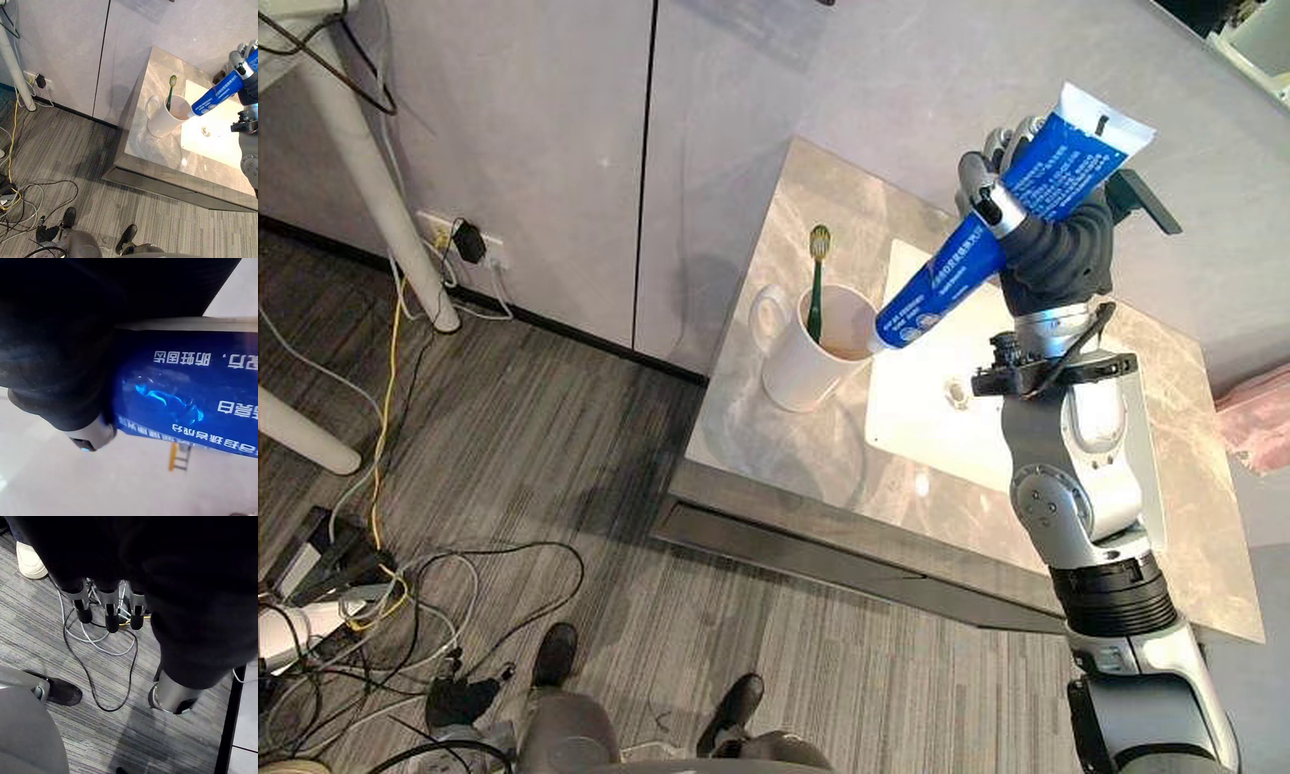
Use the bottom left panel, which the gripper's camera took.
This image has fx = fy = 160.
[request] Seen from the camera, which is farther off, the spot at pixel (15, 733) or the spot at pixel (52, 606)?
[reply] The spot at pixel (52, 606)
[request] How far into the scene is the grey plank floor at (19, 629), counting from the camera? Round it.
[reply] 20 inches
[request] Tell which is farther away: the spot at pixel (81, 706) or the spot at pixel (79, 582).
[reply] The spot at pixel (81, 706)
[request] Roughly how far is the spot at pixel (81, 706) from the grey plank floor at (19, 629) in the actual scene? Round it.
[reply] 12 inches
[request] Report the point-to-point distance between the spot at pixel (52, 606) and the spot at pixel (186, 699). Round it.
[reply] 23 inches
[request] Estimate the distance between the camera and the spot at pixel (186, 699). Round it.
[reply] 5 inches
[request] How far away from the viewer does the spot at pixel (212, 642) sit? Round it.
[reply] 3 inches
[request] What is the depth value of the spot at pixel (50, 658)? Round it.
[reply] 21 inches
